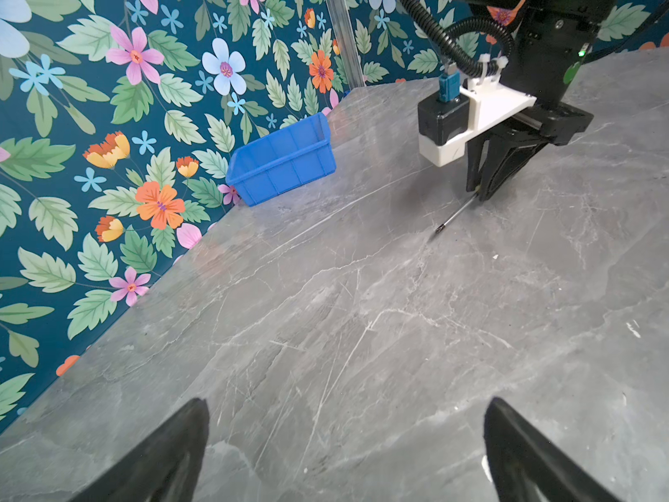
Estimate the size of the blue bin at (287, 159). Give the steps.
Real span ≈ 19.5 cm
Edges: (227, 183), (329, 141)
Span in pixels = √((329 - 227)² + (183 - 141)²) = 110 px
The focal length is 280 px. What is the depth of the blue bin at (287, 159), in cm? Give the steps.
Depth = focal length · real span / span in pixels = 280 · 19.5 / 110 = 49.6 cm
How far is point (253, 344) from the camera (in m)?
0.33
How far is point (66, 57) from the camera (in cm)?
38.2
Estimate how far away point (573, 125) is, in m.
0.25
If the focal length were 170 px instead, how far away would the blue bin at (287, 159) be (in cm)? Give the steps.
Depth = focal length · real span / span in pixels = 170 · 19.5 / 110 = 30.1 cm
